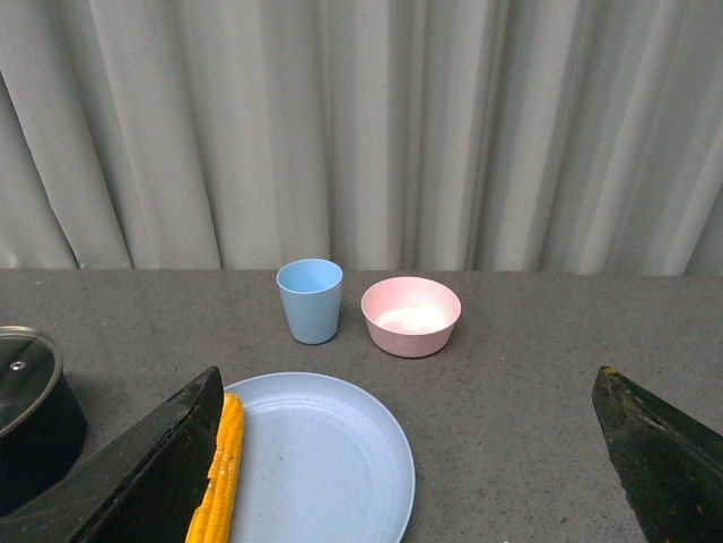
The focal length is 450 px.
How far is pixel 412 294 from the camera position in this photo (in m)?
0.605

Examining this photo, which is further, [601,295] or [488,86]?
[601,295]

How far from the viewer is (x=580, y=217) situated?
68.6 cm

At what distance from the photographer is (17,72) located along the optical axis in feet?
1.757

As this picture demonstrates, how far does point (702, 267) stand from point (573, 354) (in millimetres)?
352

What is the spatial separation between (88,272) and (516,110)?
68.7 centimetres

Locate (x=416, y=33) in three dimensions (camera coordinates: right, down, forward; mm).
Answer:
(69, -312, 573)

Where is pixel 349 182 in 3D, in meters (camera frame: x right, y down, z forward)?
(-0.018, -0.138, 0.661)

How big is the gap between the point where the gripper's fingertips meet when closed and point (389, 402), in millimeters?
384

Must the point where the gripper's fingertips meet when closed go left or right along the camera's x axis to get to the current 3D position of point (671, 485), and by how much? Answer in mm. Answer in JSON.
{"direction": "right", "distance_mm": 46}

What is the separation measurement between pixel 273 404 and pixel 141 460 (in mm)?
399

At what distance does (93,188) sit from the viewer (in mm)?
632

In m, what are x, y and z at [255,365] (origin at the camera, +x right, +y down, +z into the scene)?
(-0.122, 0.102, 0.516)

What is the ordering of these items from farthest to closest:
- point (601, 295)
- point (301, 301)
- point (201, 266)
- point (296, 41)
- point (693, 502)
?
point (201, 266) → point (601, 295) → point (296, 41) → point (301, 301) → point (693, 502)

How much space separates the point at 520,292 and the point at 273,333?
355mm

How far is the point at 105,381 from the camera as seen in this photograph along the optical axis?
49.6cm

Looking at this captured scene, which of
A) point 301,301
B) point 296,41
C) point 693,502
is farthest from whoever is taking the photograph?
point 296,41

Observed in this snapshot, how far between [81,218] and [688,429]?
2.454 feet

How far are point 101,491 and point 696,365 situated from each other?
62.3 centimetres

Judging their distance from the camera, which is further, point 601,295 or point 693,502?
point 601,295

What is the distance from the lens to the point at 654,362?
0.518 m

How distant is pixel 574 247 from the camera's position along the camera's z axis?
0.709 metres

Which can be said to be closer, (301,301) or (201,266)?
(301,301)

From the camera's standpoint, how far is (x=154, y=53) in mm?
538

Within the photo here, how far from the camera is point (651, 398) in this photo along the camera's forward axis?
0.085m

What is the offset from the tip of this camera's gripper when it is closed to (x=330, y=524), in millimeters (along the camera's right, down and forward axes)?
(-33, 171, 250)

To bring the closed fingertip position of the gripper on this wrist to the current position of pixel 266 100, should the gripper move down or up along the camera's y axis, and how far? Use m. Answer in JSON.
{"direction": "up", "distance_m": 0.248}
